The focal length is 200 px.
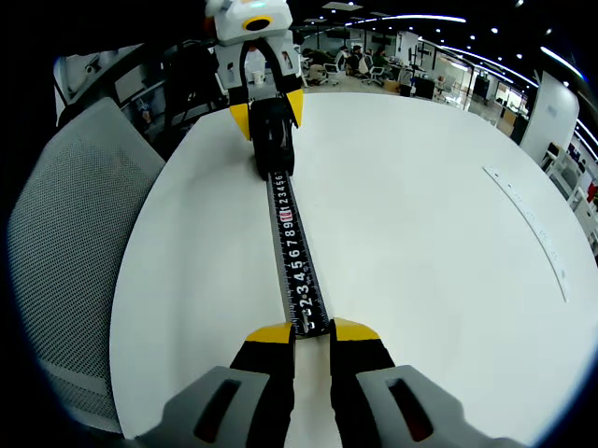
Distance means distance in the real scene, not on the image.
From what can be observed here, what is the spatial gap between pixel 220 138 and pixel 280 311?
0.333 metres

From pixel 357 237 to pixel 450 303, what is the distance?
0.103 meters

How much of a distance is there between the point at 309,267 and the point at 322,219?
5.7cm

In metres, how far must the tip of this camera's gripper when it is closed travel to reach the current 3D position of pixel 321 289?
0.025

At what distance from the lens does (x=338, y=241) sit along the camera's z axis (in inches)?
6.63

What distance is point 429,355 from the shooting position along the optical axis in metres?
0.102

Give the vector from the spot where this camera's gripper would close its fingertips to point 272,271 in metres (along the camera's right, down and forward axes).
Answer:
(-0.031, -0.028, 0.028)

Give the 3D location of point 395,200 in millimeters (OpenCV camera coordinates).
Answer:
(96, -31, 198)

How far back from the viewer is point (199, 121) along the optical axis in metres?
0.433

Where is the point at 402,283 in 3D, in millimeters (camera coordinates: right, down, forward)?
(76, 43, 140)

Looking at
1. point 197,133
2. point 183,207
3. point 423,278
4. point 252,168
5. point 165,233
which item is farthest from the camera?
point 197,133

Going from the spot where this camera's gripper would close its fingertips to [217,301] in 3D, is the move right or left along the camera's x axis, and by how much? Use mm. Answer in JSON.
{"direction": "left", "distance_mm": 74}

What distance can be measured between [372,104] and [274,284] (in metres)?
0.511

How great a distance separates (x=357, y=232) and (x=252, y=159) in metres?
0.181

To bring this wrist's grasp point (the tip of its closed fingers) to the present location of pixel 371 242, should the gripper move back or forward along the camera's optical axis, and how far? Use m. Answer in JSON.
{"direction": "forward", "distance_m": 0.041}

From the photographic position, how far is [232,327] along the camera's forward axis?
0.410 ft

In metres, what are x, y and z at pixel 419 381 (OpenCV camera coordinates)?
(0.038, 0.052, 0.044)

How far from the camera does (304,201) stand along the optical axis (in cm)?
20.1

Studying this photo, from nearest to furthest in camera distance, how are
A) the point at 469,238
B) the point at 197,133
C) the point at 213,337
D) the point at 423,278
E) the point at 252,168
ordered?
the point at 213,337, the point at 423,278, the point at 469,238, the point at 252,168, the point at 197,133

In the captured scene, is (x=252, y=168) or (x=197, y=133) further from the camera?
(x=197, y=133)

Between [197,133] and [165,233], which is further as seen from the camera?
[197,133]

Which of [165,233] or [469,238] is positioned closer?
[469,238]

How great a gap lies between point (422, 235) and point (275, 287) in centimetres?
14.2

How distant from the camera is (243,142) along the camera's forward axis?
0.986 ft

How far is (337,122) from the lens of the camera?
33.4 centimetres

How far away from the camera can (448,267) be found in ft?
0.473

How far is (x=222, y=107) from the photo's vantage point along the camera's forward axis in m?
0.821
